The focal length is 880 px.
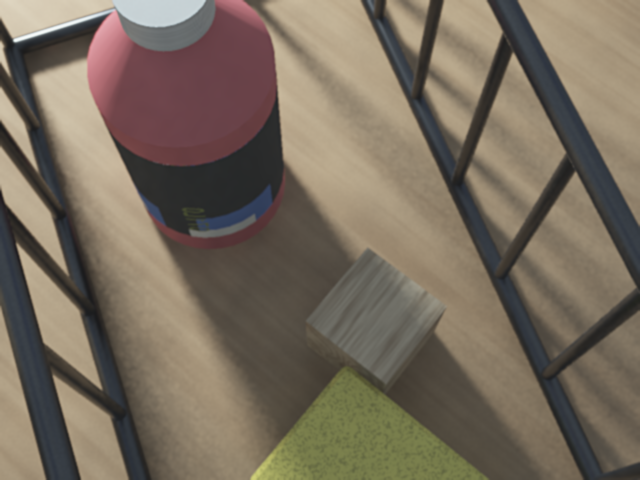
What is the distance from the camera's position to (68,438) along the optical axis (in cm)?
23.0

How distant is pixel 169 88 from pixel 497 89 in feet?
0.37

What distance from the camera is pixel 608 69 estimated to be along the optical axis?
41.7 cm

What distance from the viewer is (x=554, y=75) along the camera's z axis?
0.868 feet

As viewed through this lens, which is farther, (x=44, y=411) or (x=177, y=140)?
(x=177, y=140)

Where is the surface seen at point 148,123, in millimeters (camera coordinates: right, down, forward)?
(-56, -38, 288)

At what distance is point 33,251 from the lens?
0.953 feet

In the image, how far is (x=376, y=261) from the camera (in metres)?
0.34

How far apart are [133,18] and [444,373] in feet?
0.64

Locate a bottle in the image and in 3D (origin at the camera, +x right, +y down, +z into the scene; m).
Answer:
[193,114], at (-0.041, -0.041, 0.286)

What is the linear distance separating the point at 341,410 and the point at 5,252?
0.465 ft

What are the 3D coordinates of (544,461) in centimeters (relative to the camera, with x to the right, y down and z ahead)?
(9.0, 8.9, 35.5)

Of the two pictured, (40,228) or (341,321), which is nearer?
(341,321)

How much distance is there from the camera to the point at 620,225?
24.8 cm

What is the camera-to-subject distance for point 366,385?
1.095ft

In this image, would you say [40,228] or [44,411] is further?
[40,228]

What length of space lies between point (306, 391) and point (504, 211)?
0.389 feet

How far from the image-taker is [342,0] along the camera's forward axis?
0.43 m
